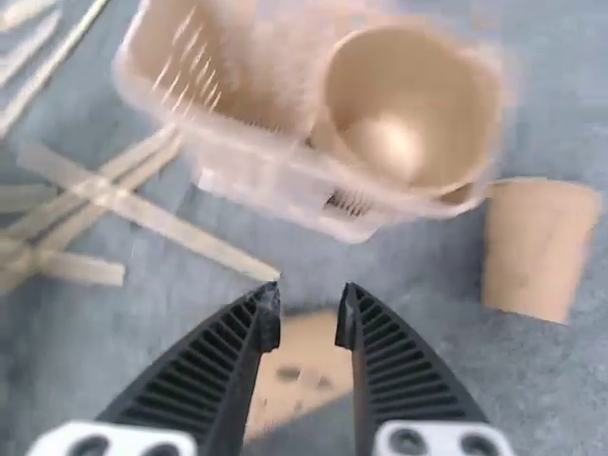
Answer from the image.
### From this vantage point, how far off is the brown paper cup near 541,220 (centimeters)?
Roughly 26.9 centimeters.

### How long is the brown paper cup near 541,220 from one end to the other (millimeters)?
Roughly 85 millimeters.

